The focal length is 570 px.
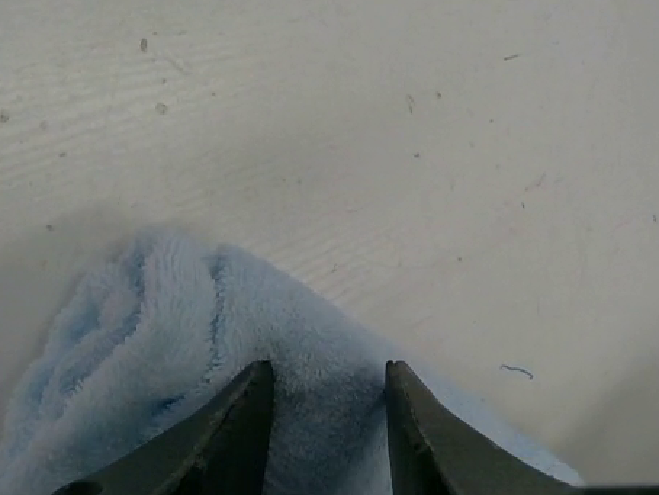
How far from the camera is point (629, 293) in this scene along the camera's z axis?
0.307 m

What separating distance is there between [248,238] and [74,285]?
2.17 inches

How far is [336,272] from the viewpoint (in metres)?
0.210

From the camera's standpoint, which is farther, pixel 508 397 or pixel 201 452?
pixel 508 397

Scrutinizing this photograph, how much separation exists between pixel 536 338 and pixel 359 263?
111 mm

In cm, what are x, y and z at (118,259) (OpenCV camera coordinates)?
(-6.1, 0.4, 16.7)

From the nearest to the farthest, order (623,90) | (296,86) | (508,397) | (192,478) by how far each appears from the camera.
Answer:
(192,478)
(296,86)
(508,397)
(623,90)

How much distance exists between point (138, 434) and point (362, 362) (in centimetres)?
6.1

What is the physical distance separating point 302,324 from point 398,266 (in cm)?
8.2

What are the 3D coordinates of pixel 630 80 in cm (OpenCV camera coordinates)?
(16.3, -9.0, 30.0)

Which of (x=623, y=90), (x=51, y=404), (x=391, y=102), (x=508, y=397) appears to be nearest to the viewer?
(x=51, y=404)

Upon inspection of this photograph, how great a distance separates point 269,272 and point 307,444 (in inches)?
1.90

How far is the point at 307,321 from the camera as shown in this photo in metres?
0.151

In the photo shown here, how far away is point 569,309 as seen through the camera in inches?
11.04

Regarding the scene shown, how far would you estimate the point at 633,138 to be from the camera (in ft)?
0.994

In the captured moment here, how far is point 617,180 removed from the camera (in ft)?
0.973

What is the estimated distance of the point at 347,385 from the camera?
153mm

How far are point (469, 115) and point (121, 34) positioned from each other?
0.457 feet

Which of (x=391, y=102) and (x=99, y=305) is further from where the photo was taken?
(x=391, y=102)

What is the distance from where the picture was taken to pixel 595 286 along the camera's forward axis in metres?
0.291

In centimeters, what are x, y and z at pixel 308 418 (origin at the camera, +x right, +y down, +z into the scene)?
(-0.6, 4.6, 15.1)

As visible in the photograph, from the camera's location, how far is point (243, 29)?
18.9 cm

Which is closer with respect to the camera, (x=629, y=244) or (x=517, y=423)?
(x=517, y=423)
